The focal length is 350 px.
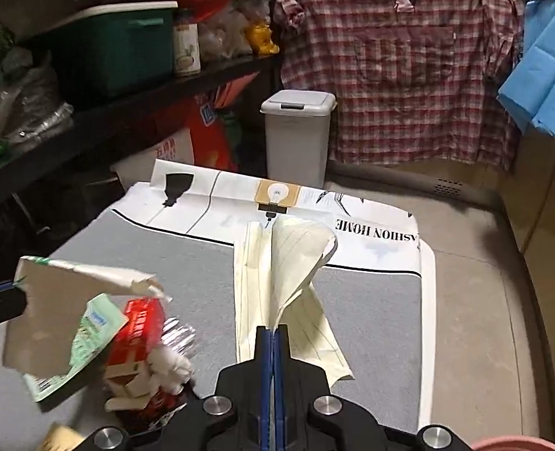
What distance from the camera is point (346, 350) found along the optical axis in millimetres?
294

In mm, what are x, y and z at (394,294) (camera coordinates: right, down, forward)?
(123, 71, 349)

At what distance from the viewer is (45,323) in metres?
0.180

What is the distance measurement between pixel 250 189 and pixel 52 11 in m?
0.717

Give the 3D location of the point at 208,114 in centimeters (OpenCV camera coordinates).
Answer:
(-18.1, -29.7, 88.5)

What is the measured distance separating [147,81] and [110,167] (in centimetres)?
17.6

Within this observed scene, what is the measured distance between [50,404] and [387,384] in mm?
297

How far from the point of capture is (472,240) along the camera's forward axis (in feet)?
3.235

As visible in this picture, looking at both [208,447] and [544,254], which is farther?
[544,254]

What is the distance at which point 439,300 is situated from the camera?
2.555ft

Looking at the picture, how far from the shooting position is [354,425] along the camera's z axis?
0.067 metres

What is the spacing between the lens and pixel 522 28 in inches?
28.56

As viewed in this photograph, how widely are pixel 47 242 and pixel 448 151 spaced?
113.6cm

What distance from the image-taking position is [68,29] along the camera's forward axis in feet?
1.408

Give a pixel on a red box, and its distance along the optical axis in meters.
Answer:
(137, 329), 0.275 meters

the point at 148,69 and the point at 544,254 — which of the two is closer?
the point at 148,69

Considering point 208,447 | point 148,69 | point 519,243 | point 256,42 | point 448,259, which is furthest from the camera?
point 256,42

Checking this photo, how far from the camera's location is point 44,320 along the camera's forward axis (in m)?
0.179
